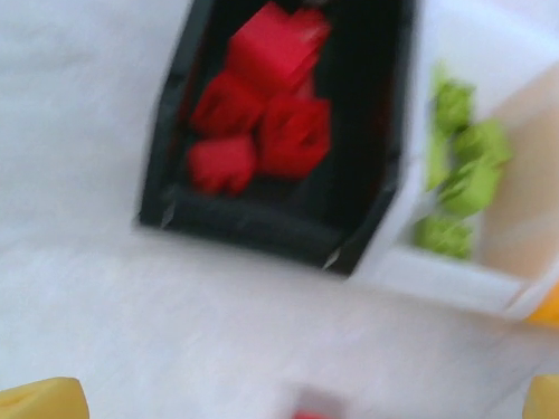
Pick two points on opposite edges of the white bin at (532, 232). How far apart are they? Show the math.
True size ≈ 18.6 cm
Edges: (458, 306), (527, 26)
Size in pixels = sqrt((527 - 458)^2 + (306 - 26)^2) = 288 px
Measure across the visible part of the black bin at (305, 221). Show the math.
True size ≈ 11.8 cm
Edges: (165, 87), (403, 127)
Size in pixels = sqrt((403 - 165)^2 + (127 - 87)^2) = 241 px
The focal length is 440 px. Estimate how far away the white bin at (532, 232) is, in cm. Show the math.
Depth = focal length * true size / size in pixels = 440 * 18.6 / 288 = 28.4 cm
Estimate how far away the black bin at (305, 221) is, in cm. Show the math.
Depth = focal length * true size / size in pixels = 440 * 11.8 / 241 = 21.5 cm
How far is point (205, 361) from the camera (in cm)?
24.2
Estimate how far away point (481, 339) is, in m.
0.30
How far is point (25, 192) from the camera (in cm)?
23.5
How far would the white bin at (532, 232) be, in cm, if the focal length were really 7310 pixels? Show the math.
Depth = focal length * true size / size in pixels = 7310 * 18.6 / 288 = 472.1 cm
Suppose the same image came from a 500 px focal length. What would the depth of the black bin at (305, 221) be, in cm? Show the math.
Depth = focal length * true size / size in pixels = 500 * 11.8 / 241 = 24.5 cm
